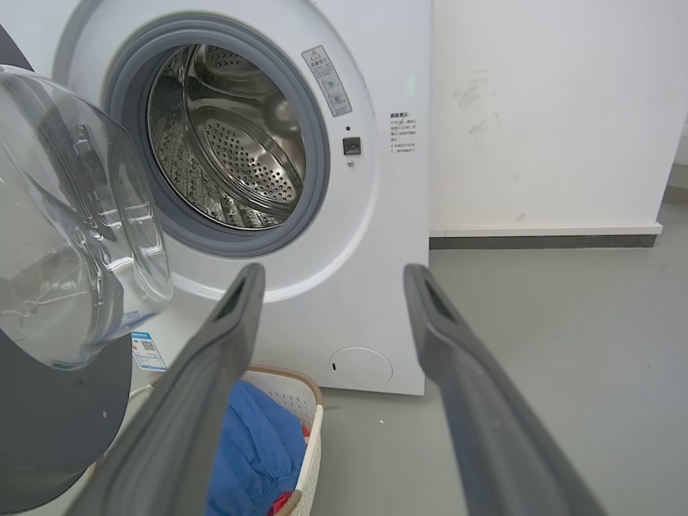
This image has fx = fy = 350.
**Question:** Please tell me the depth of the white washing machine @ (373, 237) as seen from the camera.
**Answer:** I'd say 49.6 cm.

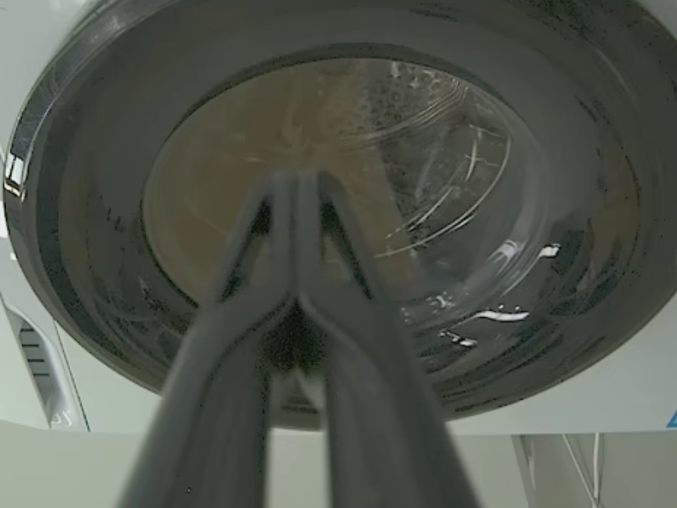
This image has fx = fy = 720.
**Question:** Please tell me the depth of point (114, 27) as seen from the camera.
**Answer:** I'd say 36.6 cm.

